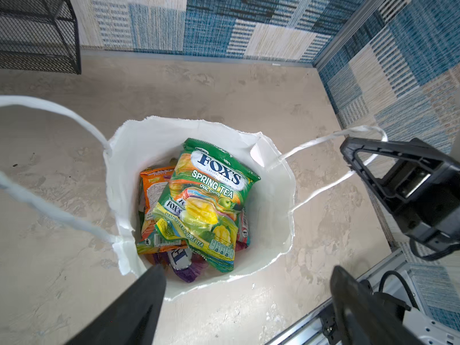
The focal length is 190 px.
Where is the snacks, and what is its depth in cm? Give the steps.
Location: (208, 194)
Opposite edges: (189, 247), (231, 155)
Size in the image = √((231 - 189)² + (247 - 155)²) = 101 px
Real size ≈ 14.9 cm
Depth = focal length · real size / size in the image = 190 · 14.9 / 101 = 28.0 cm
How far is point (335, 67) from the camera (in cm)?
77.8
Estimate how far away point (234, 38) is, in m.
0.60
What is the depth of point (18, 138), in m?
0.37
